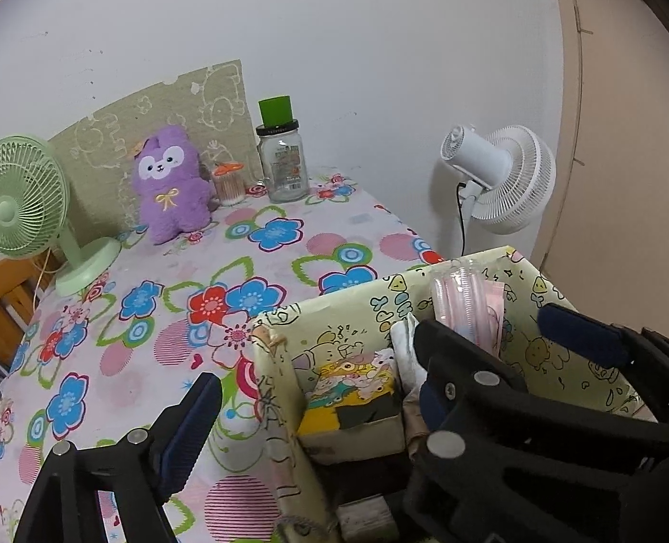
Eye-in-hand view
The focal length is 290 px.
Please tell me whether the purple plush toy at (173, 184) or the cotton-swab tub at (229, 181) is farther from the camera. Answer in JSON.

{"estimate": "cotton-swab tub"}

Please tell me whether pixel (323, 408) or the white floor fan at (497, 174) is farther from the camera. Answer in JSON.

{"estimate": "white floor fan at (497, 174)"}

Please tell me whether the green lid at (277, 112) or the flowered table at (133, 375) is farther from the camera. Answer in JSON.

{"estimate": "green lid"}

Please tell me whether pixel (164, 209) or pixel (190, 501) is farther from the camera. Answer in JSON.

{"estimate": "pixel (164, 209)"}

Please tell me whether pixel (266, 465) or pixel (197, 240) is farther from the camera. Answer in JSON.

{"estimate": "pixel (197, 240)"}

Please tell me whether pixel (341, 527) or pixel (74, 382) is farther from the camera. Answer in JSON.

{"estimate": "pixel (74, 382)"}

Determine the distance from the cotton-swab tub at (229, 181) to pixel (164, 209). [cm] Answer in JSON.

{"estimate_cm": 13.5}

